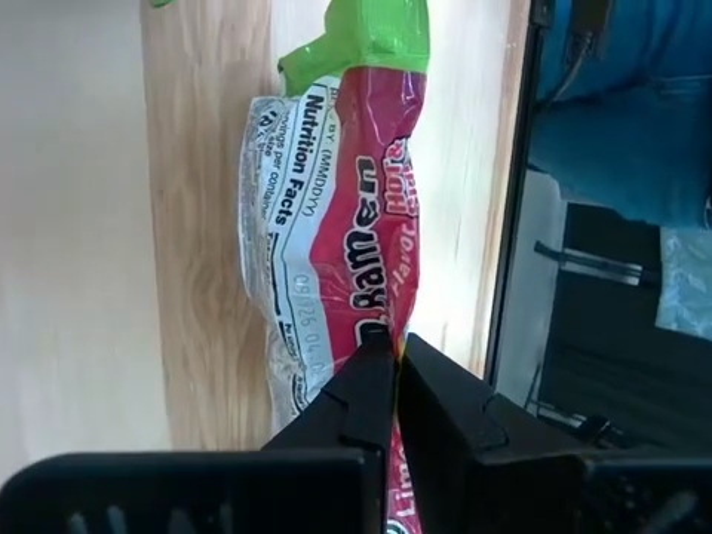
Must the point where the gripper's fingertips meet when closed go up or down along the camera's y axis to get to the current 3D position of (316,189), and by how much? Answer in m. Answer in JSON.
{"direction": "up", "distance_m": 0.037}

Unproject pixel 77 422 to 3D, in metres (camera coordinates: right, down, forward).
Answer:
(-0.089, 0.049, 0.150)

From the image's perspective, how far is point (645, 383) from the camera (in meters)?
2.02

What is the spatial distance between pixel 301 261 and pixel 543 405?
2.55m

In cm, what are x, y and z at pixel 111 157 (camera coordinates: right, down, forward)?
(-7.2, -3.2, 14.0)

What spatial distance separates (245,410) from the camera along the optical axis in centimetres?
19.9

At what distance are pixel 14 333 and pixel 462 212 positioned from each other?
0.22 meters

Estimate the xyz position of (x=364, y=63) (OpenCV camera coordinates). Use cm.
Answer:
(0.2, -4.3, 10.0)

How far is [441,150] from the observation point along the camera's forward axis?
248mm

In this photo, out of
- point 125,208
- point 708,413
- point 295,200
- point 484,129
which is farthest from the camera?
point 708,413

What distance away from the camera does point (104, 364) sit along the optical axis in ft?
0.50

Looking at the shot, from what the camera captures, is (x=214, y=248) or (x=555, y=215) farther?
(x=555, y=215)

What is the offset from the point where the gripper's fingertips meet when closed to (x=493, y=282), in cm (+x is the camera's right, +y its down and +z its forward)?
(8.2, -1.0, 20.9)

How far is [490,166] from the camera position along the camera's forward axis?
283 millimetres

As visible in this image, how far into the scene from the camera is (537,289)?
216.0 centimetres

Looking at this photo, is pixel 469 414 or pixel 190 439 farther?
pixel 190 439

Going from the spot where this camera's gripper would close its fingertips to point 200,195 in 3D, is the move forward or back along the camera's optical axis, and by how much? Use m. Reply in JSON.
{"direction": "forward", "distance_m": 0.053}

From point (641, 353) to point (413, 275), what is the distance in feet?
7.46

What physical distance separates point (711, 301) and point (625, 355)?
1.354 feet

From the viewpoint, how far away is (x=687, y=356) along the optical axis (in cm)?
189.2

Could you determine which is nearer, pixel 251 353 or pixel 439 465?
pixel 439 465

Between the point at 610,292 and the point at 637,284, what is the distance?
0.11m

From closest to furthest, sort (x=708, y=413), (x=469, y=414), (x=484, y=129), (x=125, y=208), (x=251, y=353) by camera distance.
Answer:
(x=469, y=414)
(x=125, y=208)
(x=251, y=353)
(x=484, y=129)
(x=708, y=413)

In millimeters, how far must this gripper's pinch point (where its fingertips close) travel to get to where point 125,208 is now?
95

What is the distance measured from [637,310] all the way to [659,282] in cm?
14.7

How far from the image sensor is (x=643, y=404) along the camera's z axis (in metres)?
2.05

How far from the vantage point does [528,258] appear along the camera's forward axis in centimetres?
203.8
